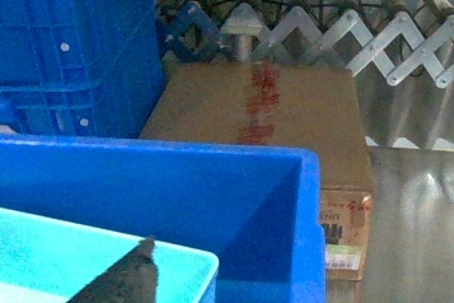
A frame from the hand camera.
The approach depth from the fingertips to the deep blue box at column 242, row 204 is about 34.8 cm.
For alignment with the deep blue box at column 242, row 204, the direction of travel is left.
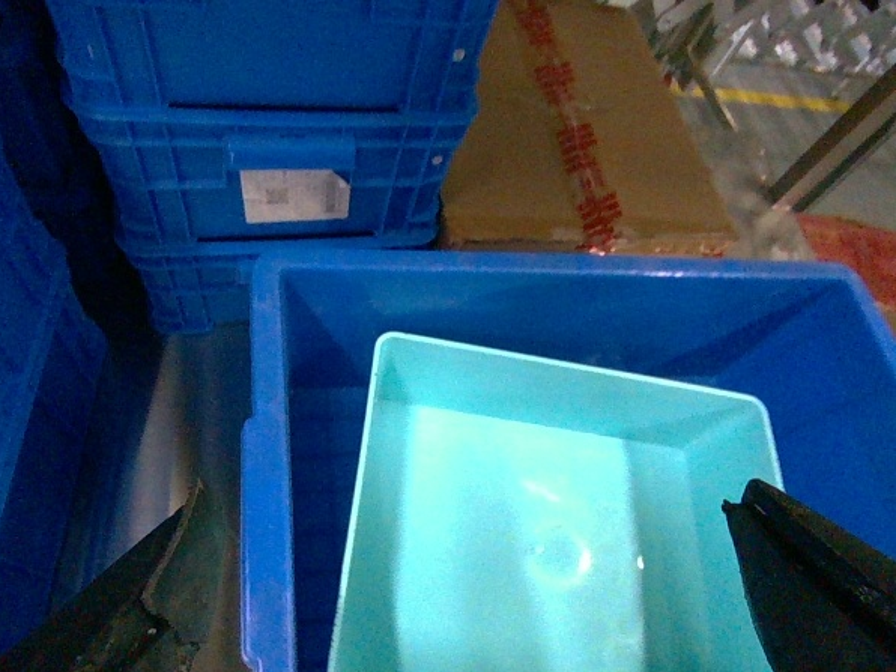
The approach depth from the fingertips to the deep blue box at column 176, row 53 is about 40.0 cm.
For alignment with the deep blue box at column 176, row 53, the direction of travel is left.
